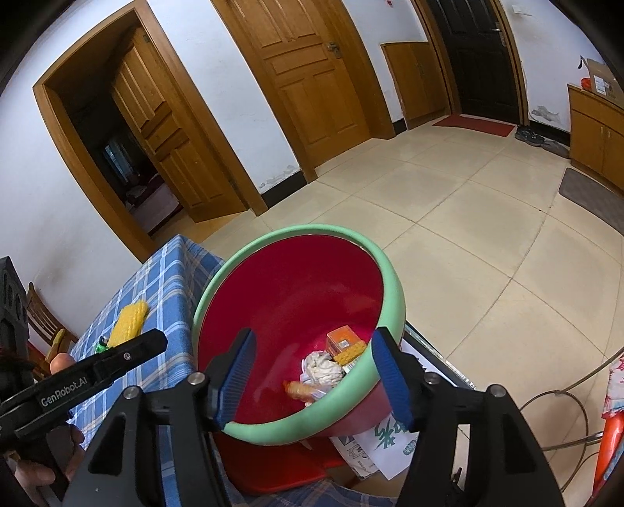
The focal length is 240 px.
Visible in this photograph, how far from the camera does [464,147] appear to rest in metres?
1.304

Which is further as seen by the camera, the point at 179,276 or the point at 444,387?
the point at 179,276

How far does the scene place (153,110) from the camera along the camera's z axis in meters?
1.241

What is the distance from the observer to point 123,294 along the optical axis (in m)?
0.379

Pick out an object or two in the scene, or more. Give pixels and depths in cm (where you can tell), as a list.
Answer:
- cable (564, 392)
- red stool (273, 468): 19.9 cm
- blue plaid table (168, 281): 30.5 cm
- yellow foam net (129, 322)
- orange box (342, 338): 38.4 cm

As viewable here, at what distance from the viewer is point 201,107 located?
109.0 centimetres

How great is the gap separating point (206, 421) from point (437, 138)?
2118mm

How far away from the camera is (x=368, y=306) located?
334 mm

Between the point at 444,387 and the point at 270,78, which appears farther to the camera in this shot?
the point at 270,78

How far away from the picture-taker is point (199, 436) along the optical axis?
1.88 inches

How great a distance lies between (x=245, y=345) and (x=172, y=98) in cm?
187.7

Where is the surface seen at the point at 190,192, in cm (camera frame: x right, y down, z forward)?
(-110.8, -71.6, 188.3)

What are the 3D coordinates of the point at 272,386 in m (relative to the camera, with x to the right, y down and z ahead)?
(-0.067, 0.192, 0.364)

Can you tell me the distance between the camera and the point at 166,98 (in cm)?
113.9

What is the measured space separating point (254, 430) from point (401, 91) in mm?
2404

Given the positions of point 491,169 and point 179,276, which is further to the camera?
point 491,169

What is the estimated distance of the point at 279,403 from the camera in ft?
1.140

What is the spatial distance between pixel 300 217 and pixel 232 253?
49.0 centimetres
